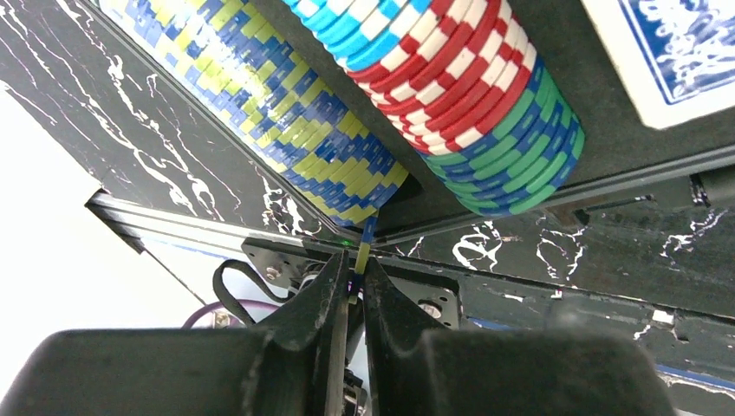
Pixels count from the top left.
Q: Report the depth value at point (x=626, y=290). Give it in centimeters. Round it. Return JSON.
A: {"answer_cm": 20}
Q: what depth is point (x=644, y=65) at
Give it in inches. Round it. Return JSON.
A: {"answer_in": 3}
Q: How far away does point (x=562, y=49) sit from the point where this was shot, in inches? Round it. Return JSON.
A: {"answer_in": 3}
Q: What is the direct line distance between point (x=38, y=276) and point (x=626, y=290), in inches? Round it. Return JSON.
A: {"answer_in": 20}
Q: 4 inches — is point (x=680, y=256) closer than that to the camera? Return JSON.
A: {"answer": false}
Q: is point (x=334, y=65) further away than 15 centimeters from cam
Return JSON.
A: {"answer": false}
